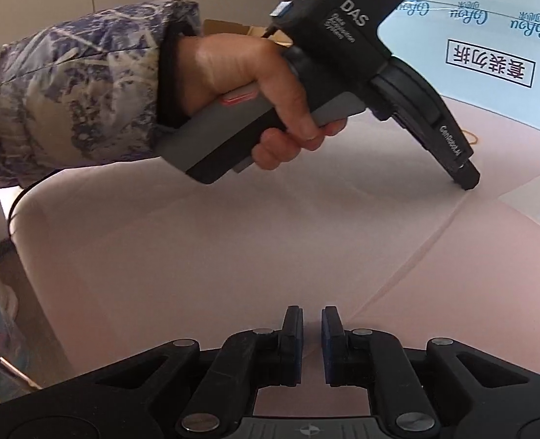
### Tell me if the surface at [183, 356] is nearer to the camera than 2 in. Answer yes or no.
No

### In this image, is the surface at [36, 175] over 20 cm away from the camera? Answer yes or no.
Yes

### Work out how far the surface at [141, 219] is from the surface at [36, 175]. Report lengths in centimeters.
10.3 cm

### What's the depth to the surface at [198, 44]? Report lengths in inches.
7.9 in

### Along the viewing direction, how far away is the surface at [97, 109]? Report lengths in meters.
0.203 m

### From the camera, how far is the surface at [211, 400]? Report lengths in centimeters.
6.3 cm

